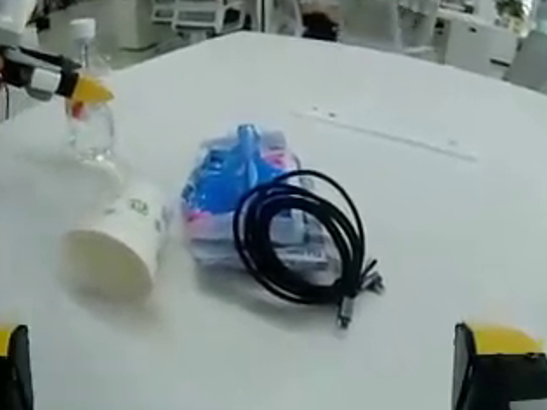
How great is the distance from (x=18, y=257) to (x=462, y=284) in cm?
40.6

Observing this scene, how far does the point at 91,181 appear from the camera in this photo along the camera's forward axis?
39.2 centimetres

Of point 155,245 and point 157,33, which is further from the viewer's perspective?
point 157,33

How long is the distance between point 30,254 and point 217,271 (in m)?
0.181

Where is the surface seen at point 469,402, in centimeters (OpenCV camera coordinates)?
(5.0, 5.1, 7.3)

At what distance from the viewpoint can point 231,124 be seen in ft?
1.733

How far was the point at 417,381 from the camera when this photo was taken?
0.218 m

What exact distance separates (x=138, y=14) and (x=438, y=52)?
10.639 ft

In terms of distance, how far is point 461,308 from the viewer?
0.878 feet

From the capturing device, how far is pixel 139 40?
147.96 inches

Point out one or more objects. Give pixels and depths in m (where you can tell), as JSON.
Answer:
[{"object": "black cable", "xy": [297, 235]}, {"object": "white table", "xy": [511, 214], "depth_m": 0.372}]

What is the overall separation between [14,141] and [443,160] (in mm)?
640

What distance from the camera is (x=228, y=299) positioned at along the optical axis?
0.901 ft

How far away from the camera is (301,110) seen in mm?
579

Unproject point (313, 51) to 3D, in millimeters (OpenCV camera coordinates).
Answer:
(116, -418, 940)

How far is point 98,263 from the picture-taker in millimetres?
247

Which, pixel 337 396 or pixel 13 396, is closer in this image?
pixel 13 396

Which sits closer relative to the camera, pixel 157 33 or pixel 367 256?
pixel 367 256
